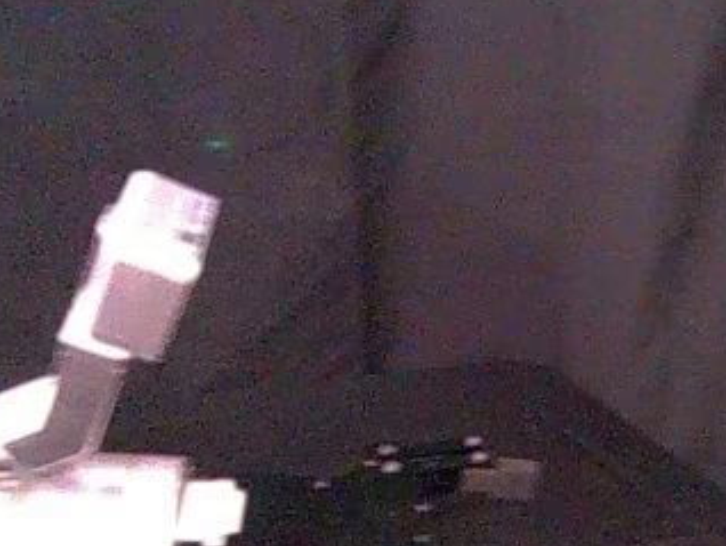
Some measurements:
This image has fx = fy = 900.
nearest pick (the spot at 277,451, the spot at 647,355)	The spot at 277,451
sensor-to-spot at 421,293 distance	82.9 cm
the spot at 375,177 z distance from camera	78.6 cm
